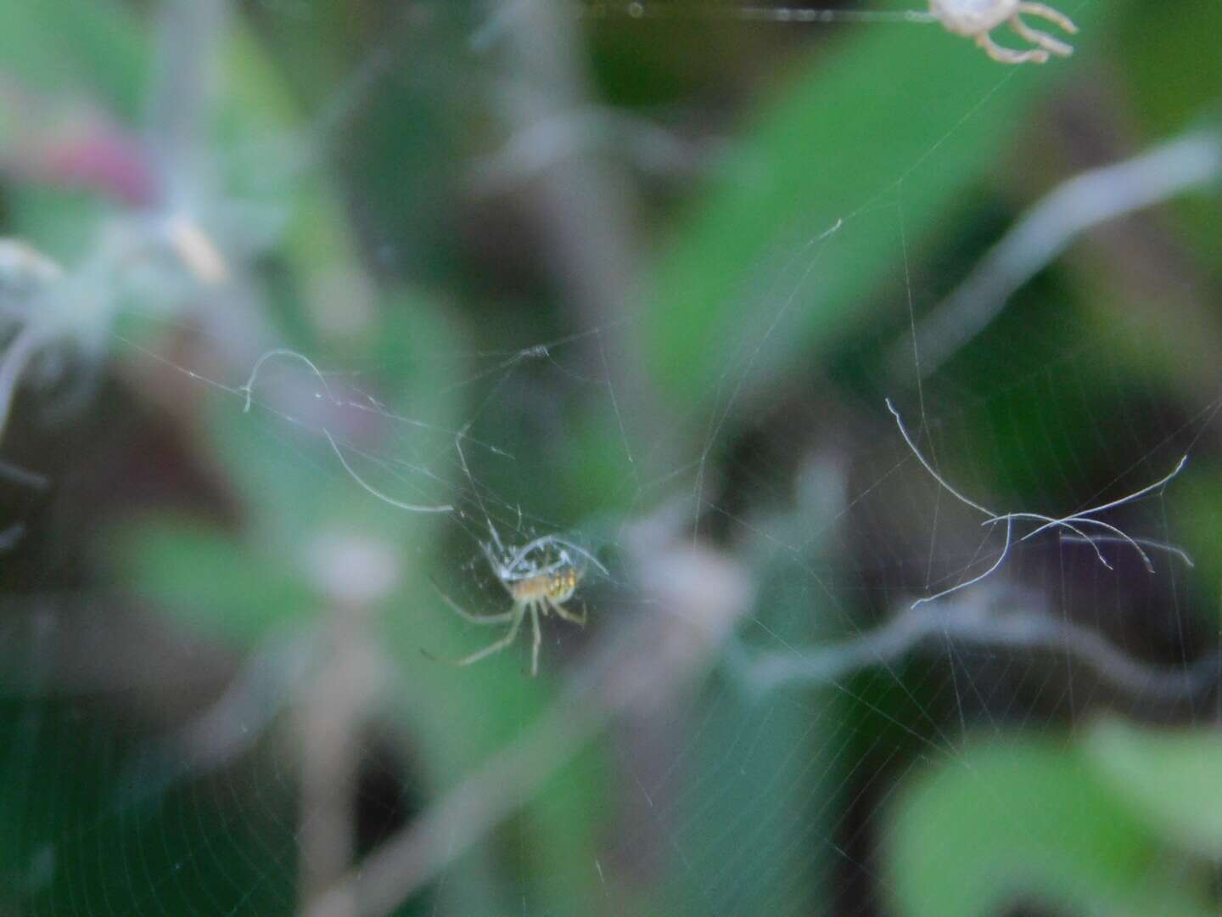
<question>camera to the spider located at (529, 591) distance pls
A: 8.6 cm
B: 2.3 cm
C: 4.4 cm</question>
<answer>A</answer>
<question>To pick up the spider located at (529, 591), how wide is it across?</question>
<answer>0.7 cm.</answer>
